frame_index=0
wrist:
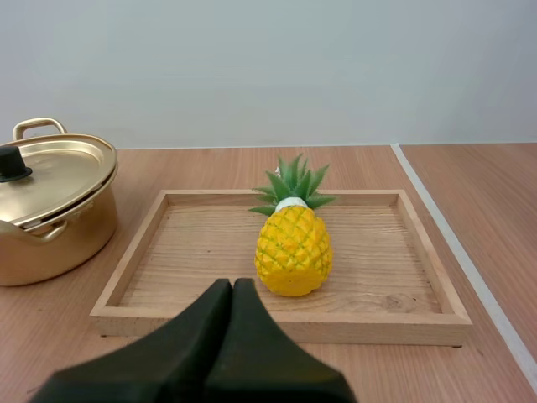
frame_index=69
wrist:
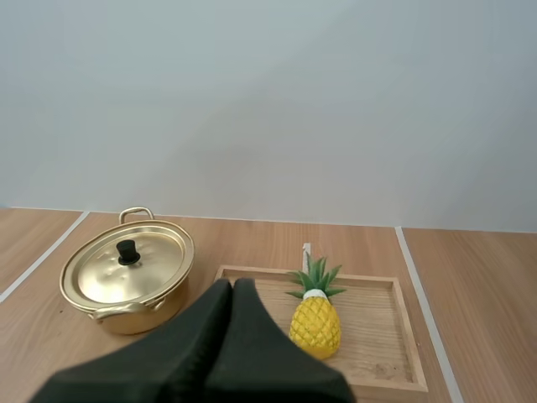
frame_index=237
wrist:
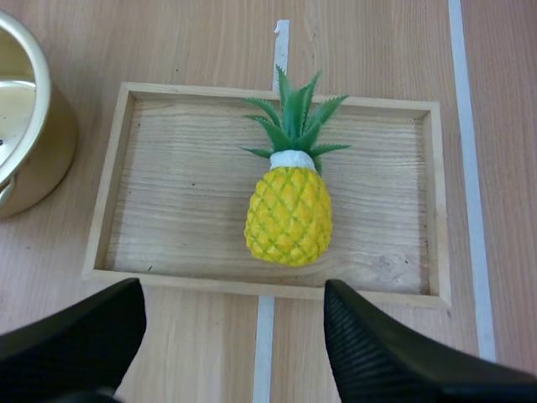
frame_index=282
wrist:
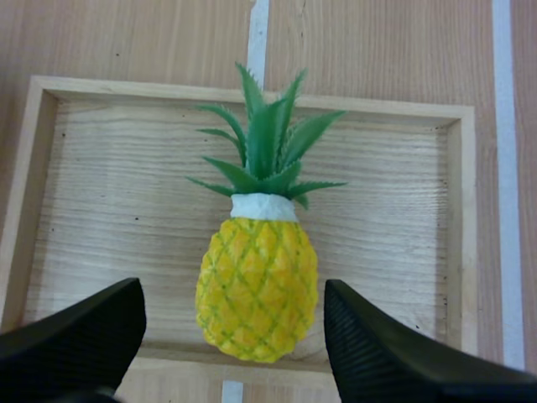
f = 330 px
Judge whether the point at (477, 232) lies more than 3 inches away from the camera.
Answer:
Yes
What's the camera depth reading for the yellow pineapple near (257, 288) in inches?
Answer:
5.2 inches
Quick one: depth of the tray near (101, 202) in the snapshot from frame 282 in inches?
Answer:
7.7 inches
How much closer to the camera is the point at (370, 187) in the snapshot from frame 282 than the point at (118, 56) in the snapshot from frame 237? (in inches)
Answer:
4.1 inches
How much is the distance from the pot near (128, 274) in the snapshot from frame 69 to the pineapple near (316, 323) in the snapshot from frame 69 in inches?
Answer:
9.3 inches
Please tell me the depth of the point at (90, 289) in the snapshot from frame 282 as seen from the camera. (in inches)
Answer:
7.5 inches
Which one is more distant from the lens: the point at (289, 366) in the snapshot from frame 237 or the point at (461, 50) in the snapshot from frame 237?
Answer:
The point at (461, 50) in the snapshot from frame 237
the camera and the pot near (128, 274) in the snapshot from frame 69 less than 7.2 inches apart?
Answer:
No
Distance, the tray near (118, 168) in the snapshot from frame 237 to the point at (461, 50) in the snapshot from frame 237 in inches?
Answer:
12.6 inches
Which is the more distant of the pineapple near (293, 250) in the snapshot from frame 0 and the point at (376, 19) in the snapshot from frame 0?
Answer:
The point at (376, 19) in the snapshot from frame 0
